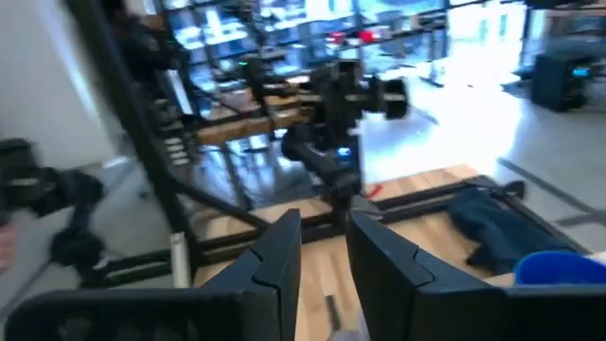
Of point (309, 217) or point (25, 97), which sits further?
point (25, 97)

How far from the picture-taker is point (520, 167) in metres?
2.432

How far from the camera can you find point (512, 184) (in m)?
0.716

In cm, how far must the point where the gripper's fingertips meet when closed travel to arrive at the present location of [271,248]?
4.0

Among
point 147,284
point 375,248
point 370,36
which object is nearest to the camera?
point 375,248

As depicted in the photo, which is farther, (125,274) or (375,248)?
(125,274)

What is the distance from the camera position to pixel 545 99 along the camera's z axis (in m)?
3.253

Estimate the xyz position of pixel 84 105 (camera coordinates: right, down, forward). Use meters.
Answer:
(-2.258, -0.684, 3.175)

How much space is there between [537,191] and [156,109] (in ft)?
8.359

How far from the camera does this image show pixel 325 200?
2.320 ft

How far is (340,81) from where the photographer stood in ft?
1.629

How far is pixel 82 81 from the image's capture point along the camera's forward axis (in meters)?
3.189

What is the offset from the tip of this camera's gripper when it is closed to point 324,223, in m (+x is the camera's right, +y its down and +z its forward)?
(0.045, 0.110, 0.656)

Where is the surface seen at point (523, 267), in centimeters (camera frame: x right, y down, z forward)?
(20.4, 8.9, 28.1)

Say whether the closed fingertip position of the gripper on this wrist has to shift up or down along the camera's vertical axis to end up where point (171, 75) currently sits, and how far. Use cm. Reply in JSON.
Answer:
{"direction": "up", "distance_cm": 63.7}

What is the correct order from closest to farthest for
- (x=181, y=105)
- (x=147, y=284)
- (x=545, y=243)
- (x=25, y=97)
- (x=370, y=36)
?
(x=545, y=243) < (x=147, y=284) < (x=181, y=105) < (x=25, y=97) < (x=370, y=36)

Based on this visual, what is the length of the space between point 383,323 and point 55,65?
394.6 centimetres

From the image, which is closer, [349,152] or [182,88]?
[349,152]

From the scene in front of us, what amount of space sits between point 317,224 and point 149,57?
1.711 meters

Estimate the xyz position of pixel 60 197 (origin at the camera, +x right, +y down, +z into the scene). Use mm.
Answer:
(-586, 63, 739)

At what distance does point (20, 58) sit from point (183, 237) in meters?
3.509

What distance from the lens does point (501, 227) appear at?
0.607 metres

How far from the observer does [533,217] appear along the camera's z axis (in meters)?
0.630

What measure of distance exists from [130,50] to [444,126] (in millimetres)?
3002

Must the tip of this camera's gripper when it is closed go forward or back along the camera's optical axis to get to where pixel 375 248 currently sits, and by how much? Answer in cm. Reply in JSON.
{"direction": "back", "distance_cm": 3.0}

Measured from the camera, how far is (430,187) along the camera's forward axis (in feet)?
2.644

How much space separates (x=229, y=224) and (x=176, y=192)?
238 millimetres
